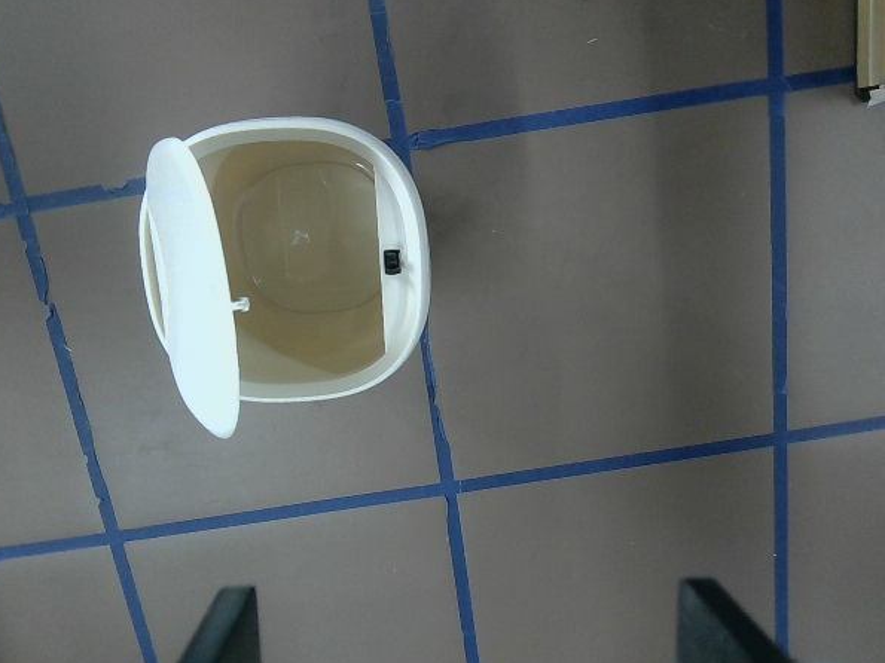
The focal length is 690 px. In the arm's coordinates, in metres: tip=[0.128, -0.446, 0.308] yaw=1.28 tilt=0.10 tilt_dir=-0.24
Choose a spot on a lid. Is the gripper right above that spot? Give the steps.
Lid: at (186, 237)
Going straight down, the gripper lands at: (428, 344)
Offset right in the image ≈ -0.099 m
Offset up in the image ≈ 0.081 m
Image right, in the arm's axes = (cos(yaw), sin(yaw)) = (cos(1.28), sin(1.28)) = (0.287, 0.958)
Image up, in the arm's axes = (-sin(yaw), cos(yaw)) = (-0.958, 0.287)
Move = offset right · image right + offset up · image up = -0.099 · (0.287, 0.958) + 0.081 · (-0.958, 0.287) = (-0.106, -0.072) m
Goal = tip + move = (0.128, -0.446) + (-0.106, -0.072) = (0.022, -0.518) m
Length of the move = √((-0.106)² + (-0.072)²) = 0.128 m
Lined up (within 0.02 m)? 0.128 ≥ 0.02, so no
